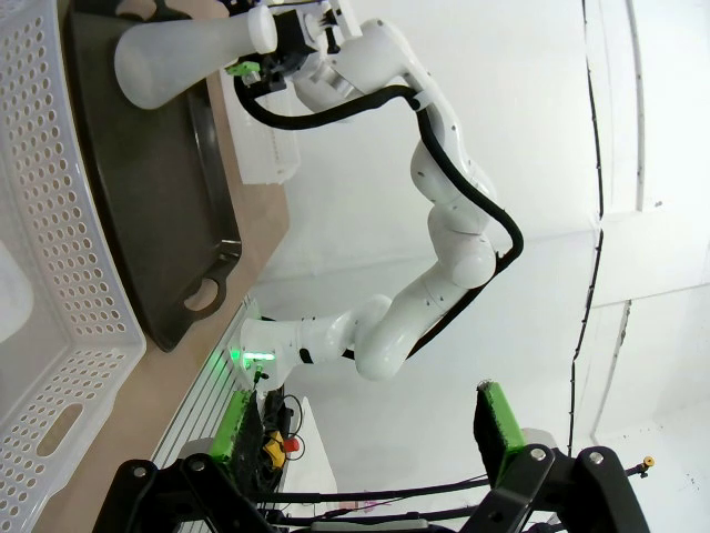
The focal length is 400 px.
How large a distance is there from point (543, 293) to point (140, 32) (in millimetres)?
1794

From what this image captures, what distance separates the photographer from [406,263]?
174.4 centimetres

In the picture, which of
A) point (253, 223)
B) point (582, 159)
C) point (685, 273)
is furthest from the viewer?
point (685, 273)

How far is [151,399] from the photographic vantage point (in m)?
0.379

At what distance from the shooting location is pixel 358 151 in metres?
1.532

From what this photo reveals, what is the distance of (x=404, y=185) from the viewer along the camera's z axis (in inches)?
62.05

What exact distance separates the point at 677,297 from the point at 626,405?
853 millimetres

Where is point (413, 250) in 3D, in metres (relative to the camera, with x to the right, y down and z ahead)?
(0.248, -0.090, 1.708)

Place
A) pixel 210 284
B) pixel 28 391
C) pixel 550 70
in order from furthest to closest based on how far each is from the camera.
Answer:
pixel 550 70 > pixel 210 284 > pixel 28 391

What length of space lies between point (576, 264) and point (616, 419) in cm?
136.1

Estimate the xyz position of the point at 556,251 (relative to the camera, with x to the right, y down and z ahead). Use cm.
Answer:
(87.4, -8.7, 160.3)

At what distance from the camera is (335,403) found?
2.123 m

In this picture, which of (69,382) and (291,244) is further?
(291,244)

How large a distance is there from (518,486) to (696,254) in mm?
2202

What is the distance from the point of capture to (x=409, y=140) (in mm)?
1481

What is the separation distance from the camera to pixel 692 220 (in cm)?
142.0

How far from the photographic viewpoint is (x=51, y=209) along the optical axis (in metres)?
0.228

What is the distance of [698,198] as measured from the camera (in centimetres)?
136.6

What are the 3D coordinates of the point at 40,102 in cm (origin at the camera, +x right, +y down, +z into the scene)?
(-21.2, -11.4, 19.4)

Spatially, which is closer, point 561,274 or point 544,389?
point 561,274

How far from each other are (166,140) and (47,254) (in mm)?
270

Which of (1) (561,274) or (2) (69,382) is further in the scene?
(1) (561,274)

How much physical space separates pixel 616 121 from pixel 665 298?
1.003 metres
